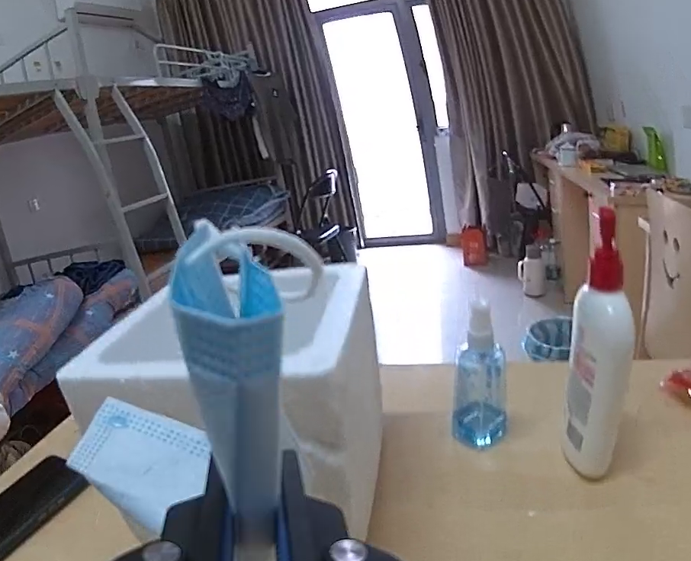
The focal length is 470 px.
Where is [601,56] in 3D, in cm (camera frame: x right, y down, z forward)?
(174.8, -149.8, 249.8)

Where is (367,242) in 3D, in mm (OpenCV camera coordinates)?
(193, -323, 3935)

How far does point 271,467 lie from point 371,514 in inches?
10.68

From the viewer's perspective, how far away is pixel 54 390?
1621mm

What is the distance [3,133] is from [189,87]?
43.62 inches

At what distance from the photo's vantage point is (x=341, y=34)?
3463 mm

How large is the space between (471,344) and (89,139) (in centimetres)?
172.4

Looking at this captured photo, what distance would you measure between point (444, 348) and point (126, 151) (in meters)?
2.720

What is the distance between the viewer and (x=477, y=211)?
346.1 cm

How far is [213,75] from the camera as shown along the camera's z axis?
2663 millimetres

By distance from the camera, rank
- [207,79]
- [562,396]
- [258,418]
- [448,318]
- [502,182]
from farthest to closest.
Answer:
[502,182] > [207,79] > [448,318] > [562,396] > [258,418]

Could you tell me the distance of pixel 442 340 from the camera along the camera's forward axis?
2.212 meters

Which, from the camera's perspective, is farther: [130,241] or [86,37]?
[86,37]

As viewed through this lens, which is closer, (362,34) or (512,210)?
(512,210)

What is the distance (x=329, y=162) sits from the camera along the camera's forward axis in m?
3.699

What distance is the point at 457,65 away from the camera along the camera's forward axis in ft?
10.374

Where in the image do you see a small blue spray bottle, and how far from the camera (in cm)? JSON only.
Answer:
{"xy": [479, 383], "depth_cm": 36.2}

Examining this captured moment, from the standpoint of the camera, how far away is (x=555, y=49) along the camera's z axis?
2910 mm
